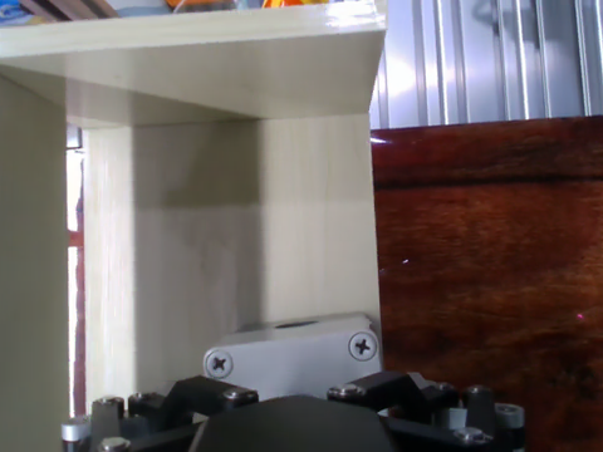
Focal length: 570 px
Which is nearest the camera out of pixel (104, 157) and pixel (557, 155)?
1. pixel (104, 157)
2. pixel (557, 155)
1

Which is nearest the camera out of pixel (18, 244) and pixel (363, 281)?
1. pixel (363, 281)
2. pixel (18, 244)
2

What is the depth value of pixel (142, 308)?
1. 12.4 inches
2. 26.3 inches
1

How far away does pixel (130, 111) sit from the point where this was shot?
1. 23.8 inches
2. 49.6 inches
3. 11.4 inches
4. 5.5 inches
3

In this image, is pixel (322, 291) over 30 inches away from the camera?
1. Yes
2. No
2

